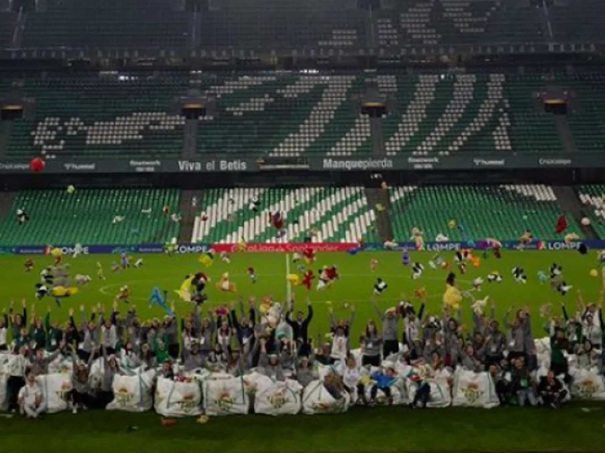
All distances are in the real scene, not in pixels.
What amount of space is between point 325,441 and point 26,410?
6285mm

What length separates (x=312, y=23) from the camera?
7387 cm

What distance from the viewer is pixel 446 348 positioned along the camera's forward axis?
18547 mm

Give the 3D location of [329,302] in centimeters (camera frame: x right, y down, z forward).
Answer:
(111, 309, 3346)

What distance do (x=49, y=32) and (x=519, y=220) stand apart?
4390 cm

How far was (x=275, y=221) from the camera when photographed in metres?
36.9

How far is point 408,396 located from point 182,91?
5603 cm

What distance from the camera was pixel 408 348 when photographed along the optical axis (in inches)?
771

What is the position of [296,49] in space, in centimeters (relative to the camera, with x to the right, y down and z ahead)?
(-57, -1574, 7254)

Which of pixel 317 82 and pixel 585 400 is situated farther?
pixel 317 82

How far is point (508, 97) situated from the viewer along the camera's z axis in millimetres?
69478

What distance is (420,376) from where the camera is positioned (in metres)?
17.7

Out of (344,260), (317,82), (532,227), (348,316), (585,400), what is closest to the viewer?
(585,400)

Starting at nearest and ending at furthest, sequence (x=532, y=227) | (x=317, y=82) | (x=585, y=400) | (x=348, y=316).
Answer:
(x=585, y=400) < (x=348, y=316) < (x=532, y=227) < (x=317, y=82)

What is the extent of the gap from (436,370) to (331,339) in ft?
9.08

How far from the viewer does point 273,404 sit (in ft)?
56.2

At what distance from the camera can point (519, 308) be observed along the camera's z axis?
102ft

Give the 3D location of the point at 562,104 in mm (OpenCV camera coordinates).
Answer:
(21930, -10264, 68632)

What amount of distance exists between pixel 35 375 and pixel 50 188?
4985 centimetres

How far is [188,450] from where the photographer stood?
14.9m

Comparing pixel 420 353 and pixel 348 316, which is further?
pixel 348 316

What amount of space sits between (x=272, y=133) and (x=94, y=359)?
49148mm

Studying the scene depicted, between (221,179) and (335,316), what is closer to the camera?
(335,316)
